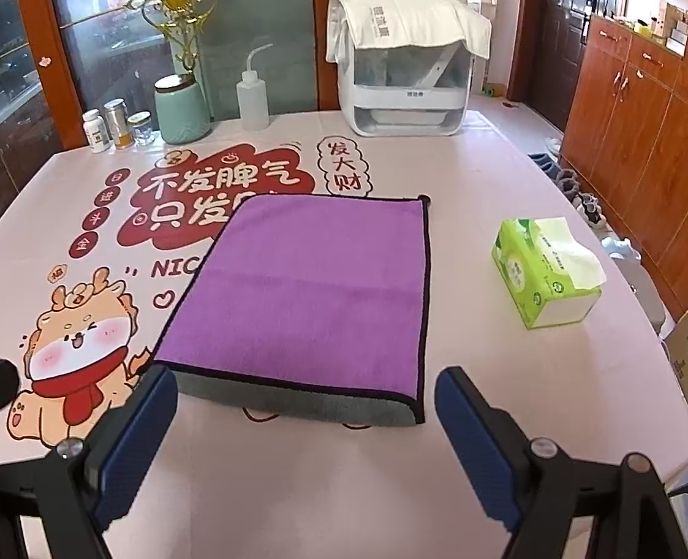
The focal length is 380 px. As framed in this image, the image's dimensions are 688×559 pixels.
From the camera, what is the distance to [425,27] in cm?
54.0

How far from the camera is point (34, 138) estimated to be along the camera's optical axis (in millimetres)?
1369

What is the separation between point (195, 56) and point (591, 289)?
34.11 inches

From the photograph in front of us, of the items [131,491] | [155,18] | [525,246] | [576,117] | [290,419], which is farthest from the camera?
[576,117]

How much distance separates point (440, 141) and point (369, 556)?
0.712 m

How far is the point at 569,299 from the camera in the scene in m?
0.376

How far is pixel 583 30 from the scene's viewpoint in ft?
6.237

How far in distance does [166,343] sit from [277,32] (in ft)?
2.280

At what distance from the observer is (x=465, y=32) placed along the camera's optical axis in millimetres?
545

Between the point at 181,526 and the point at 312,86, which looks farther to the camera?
the point at 312,86

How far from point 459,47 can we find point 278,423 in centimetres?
67.7

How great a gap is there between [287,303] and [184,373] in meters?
0.143

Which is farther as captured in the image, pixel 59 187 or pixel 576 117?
pixel 576 117

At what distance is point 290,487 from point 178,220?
42.4 centimetres

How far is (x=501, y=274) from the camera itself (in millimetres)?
473

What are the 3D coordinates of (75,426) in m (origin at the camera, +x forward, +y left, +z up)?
(0.307, 0.286, -0.165)

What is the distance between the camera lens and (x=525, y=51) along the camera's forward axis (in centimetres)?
255.6

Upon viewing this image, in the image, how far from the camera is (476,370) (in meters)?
0.381

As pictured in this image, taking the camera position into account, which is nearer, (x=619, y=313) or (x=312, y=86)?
(x=619, y=313)

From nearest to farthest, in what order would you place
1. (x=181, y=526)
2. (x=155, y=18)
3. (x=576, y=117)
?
(x=181, y=526), (x=155, y=18), (x=576, y=117)

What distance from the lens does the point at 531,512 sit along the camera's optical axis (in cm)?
6.1

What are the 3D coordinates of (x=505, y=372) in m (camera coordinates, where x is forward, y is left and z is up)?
(0.377, -0.179, -0.102)

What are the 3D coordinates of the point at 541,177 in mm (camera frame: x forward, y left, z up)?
(649, -396, 195)
